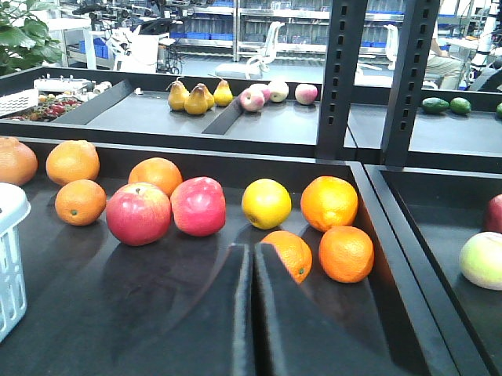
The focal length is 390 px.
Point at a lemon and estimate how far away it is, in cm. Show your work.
Pixel: (265, 199)
Edges: (248, 186), (283, 221)
Size in the image = sqrt((283 - 248)^2 + (221 - 186)^2) = 49 px
Physical size: about 8.2 cm
Distance from the camera = focal length * physical size / size in the image = 390 * 8.2 / 49 = 65.3 cm
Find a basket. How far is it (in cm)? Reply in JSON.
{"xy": [14, 205], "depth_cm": 38.8}
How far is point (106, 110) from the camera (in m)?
1.274
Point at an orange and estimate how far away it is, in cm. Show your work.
Pixel: (346, 247)
Edges: (346, 226), (346, 282)
Size in the image = 282 - 226 = 56 px
Physical size: about 7.3 cm
Distance from the camera = focal length * physical size / size in the image = 390 * 7.3 / 56 = 50.8 cm
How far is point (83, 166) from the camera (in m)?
0.723
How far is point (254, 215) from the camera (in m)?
0.620
